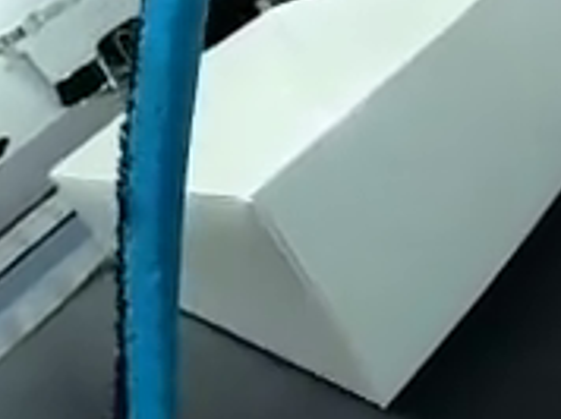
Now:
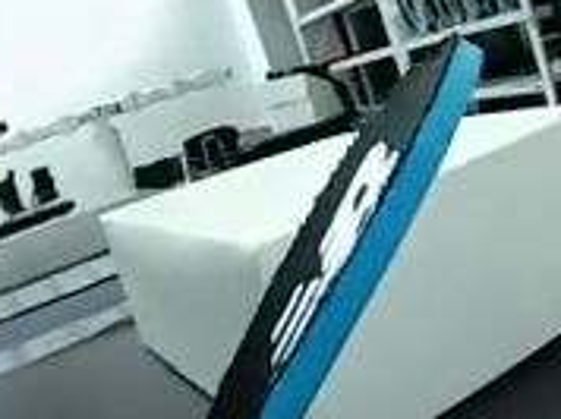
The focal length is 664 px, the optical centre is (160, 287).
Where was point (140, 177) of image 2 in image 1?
[64, 93]
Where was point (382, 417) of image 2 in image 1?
[422, 321]
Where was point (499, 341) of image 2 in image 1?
[514, 205]
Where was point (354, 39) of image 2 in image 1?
out of view
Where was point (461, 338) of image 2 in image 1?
[478, 215]
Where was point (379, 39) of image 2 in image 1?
out of view
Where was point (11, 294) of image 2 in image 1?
out of view
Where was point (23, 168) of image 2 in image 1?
out of view
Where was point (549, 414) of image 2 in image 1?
out of view
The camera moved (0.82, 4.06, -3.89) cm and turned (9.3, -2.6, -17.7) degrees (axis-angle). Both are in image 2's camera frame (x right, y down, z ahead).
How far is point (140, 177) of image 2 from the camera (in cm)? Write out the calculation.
In image 1: (64, 93)
Lens distortion: too large to triangulate
Depth by eye ≈ 404.3 cm
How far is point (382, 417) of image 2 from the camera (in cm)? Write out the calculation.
In image 1: (422, 321)
Lens distortion: too large to triangulate
Depth by eye ≈ 35.4 cm
